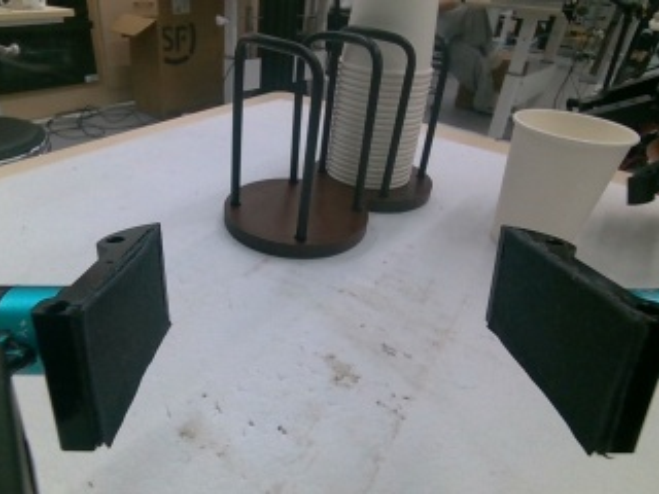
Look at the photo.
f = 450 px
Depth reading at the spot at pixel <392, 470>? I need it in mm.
174 mm.

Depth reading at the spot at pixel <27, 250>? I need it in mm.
261 mm.

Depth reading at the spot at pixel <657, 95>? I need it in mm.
350 mm.

